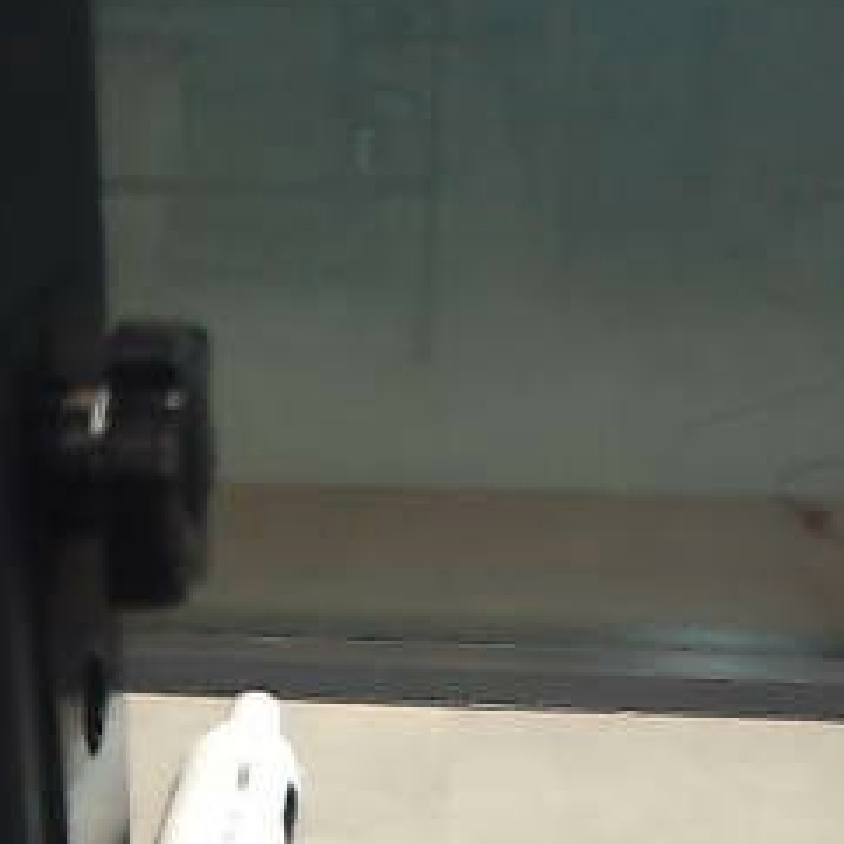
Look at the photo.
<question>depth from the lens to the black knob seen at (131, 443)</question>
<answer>It's roughly 11 centimeters from the lens.</answer>
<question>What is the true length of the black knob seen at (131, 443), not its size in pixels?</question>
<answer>It comes to about 2 centimeters.</answer>
